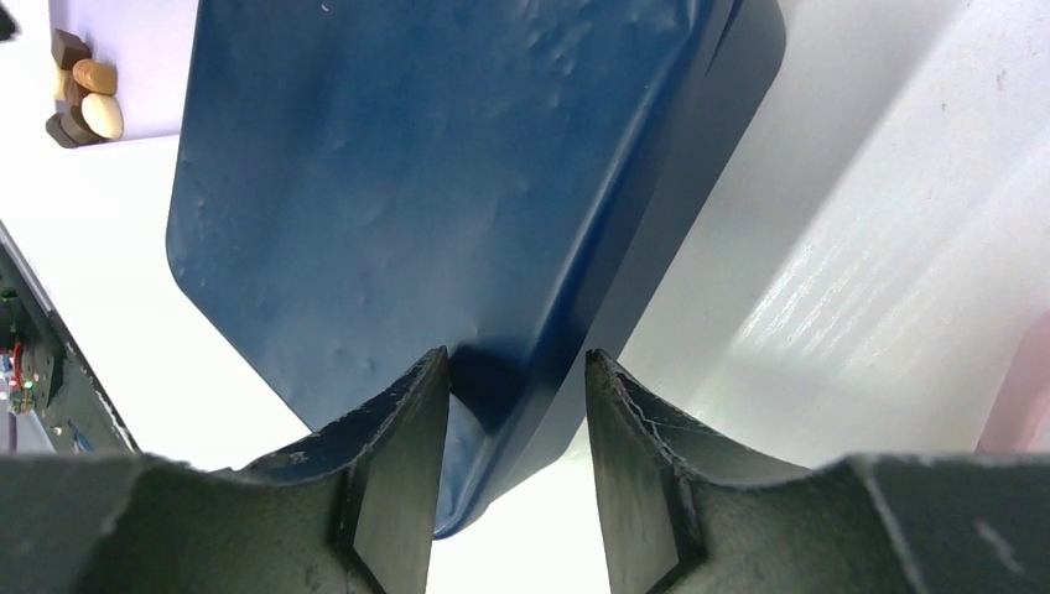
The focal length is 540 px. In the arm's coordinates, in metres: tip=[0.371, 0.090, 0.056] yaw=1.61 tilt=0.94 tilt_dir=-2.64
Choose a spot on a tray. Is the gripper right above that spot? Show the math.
Tray: at (136, 34)
Going straight down, the gripper lands at: (516, 359)
Offset right in the picture ≈ -0.337 m
Offset up in the picture ≈ 0.181 m
Picture right, in the arm's axes = (cos(yaw), sin(yaw)) = (cos(1.61), sin(1.61)) = (-0.039, 0.999)
Picture up, in the arm's axes = (-sin(yaw), cos(yaw)) = (-0.999, -0.039)
Move = offset right * picture right + offset up * picture up = -0.337 * (-0.039, 0.999) + 0.181 * (-0.999, -0.039) = (-0.168, -0.344) m
New position = tip + move = (0.371, 0.090) + (-0.168, -0.344) = (0.203, -0.254) m
Distance to move = sqrt((-0.168)^2 + (-0.344)^2) = 0.383 m
Lined up (within 0.02 m)? 0.383 >= 0.02, so no
